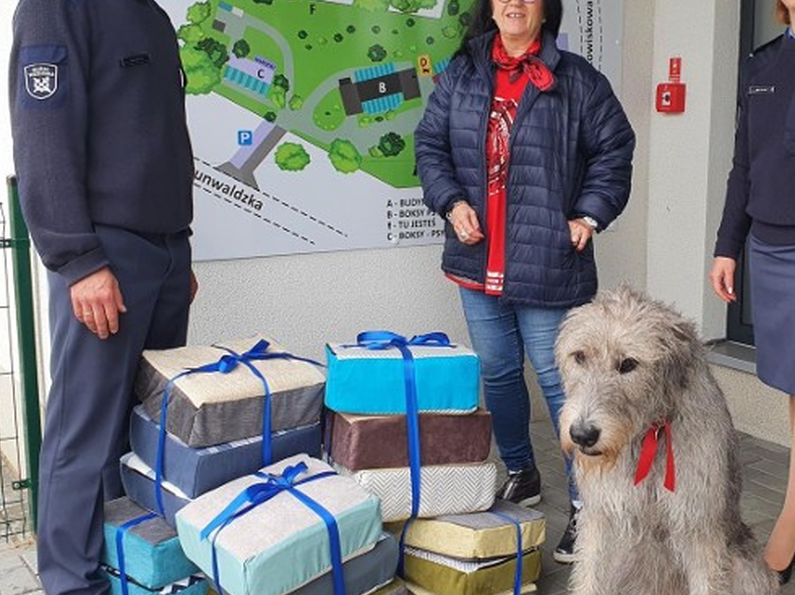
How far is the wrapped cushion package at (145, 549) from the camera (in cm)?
308.4
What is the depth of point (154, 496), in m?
3.252
